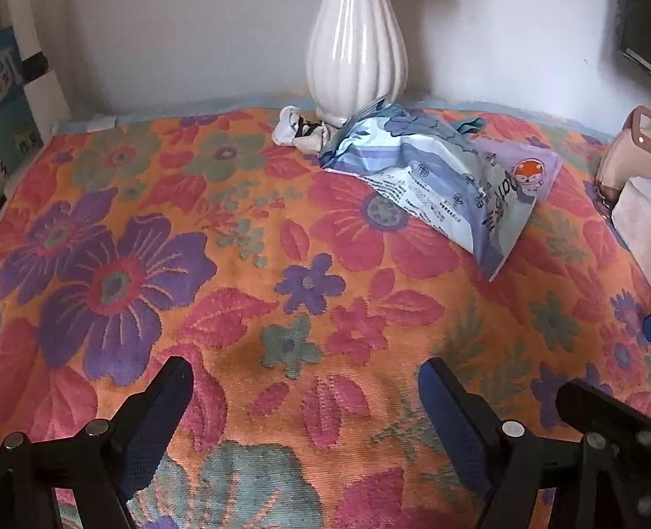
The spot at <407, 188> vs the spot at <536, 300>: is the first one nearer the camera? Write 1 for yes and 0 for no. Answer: 0
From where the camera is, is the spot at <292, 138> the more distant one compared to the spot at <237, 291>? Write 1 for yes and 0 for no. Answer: 1
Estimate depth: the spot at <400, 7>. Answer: 28.8 cm
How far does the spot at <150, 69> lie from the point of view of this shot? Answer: 31.1 cm
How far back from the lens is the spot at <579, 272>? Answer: 16.7 cm
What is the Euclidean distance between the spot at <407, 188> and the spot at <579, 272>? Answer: 12.9 cm
